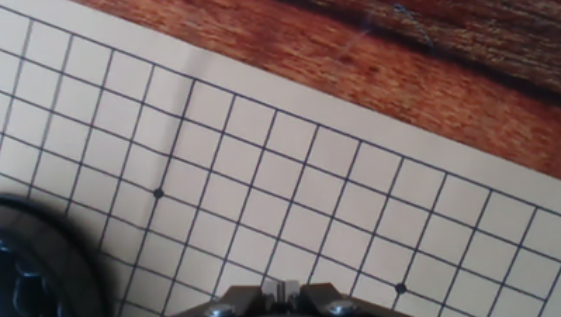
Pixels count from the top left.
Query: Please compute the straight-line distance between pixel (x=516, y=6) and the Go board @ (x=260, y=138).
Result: I get 14.5 centimeters.
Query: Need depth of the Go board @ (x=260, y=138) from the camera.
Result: Roughly 33.9 centimeters from the viewpoint.
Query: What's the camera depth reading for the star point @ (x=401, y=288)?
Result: Somewhere near 34.6 centimeters.
